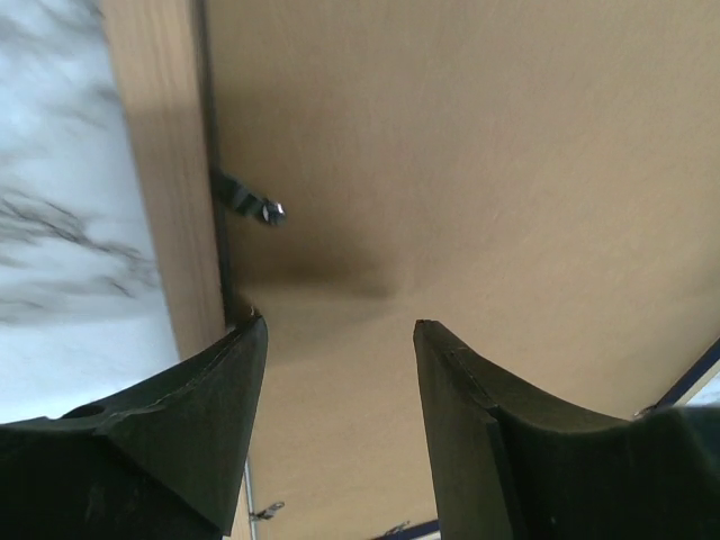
Which is nearest the camera out of the spot at pixel (419, 54) and the spot at pixel (251, 306)?
Answer: Looking at the spot at pixel (419, 54) and the spot at pixel (251, 306), what sits nearer the lens is the spot at pixel (419, 54).
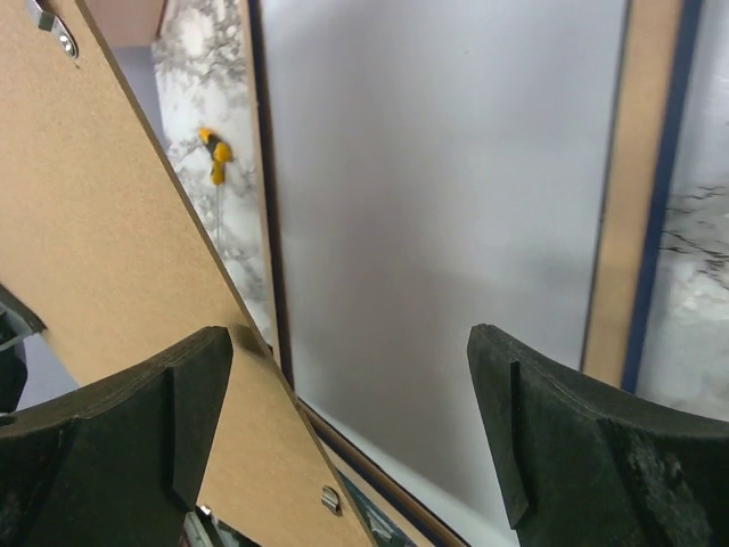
Which is nearest the camera out of the spot at pixel (677, 370) and the spot at pixel (476, 521)?
Answer: Looking at the spot at pixel (677, 370) and the spot at pixel (476, 521), what sits nearer the lens is the spot at pixel (677, 370).
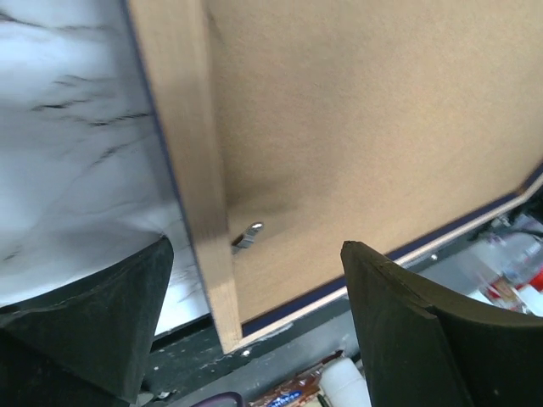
Which is nearest the camera out of the spot at pixel (232, 26) and the spot at pixel (474, 206)?
Answer: Looking at the spot at pixel (232, 26) and the spot at pixel (474, 206), what sits nearer the lens is the spot at pixel (232, 26).
